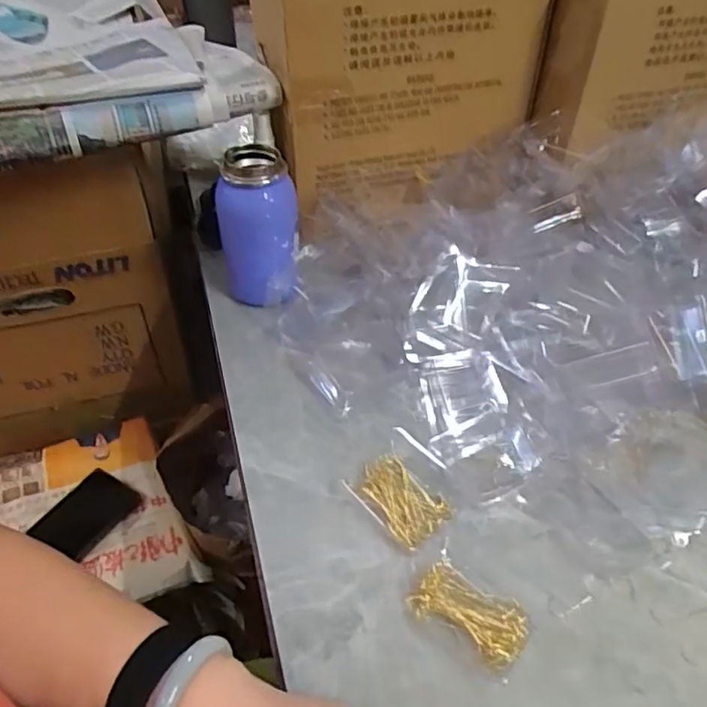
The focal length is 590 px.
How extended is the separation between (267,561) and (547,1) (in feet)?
1.94

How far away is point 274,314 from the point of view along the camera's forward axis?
22.96 inches

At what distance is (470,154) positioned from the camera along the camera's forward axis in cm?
66.5

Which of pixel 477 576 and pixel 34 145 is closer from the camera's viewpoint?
pixel 477 576

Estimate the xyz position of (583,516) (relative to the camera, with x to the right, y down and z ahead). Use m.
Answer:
(0.169, 0.120, 0.431)

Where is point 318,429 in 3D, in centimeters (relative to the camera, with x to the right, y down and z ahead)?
(-2.9, 6.3, 48.7)

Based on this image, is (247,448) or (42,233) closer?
(247,448)

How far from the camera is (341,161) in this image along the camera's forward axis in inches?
24.63

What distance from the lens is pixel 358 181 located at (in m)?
0.65

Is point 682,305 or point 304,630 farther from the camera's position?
point 682,305

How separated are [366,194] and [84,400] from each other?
1.660 feet

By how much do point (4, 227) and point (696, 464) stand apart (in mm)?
715

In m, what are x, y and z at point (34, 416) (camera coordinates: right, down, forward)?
(-0.453, 0.090, 0.830)

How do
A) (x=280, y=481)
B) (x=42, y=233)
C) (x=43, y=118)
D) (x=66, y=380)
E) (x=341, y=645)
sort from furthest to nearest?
(x=66, y=380) > (x=42, y=233) > (x=43, y=118) > (x=280, y=481) > (x=341, y=645)

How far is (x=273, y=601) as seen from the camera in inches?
15.13

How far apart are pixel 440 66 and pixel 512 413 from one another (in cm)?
37.0

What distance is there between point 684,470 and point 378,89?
17.81 inches

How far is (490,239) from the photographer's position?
1.966 feet

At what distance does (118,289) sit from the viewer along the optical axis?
72.9 cm

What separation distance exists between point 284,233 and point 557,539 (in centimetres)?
35.1

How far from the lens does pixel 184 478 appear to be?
868 mm

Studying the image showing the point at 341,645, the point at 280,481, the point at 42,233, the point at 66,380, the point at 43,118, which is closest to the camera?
the point at 341,645

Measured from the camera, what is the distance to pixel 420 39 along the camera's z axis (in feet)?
1.89
